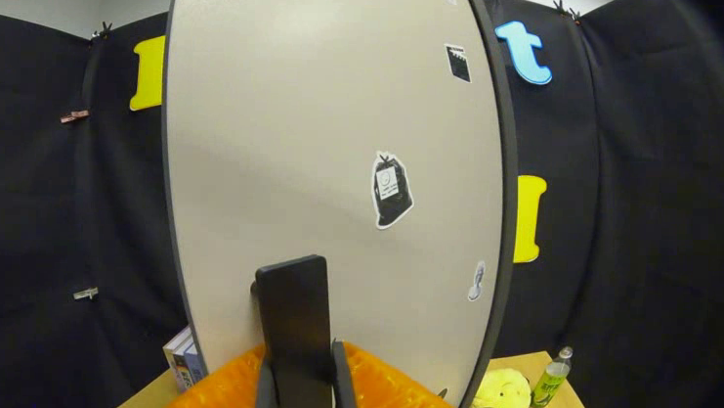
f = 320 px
What distance separates the small green bottle @ column 552, row 382 from the point @ column 189, row 355? Roughly is fine.
0.75m.
Depth comparison between the point @ column 189, row 355 and the small green bottle @ column 552, row 382: which is farther?
The point @ column 189, row 355.
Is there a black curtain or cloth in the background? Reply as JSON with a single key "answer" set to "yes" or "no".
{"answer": "yes"}
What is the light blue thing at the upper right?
It is a cut-out of the lowercase letter t.
Can you tell how far the surface at column 151, row 172 is from the camera? Roughly is fine.
0.79m.
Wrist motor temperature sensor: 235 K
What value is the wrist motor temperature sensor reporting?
235 K
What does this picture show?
A large pale panel with a dark edge and a few stickers stands close to the camera, in front of black drapes with colourful letters on them.
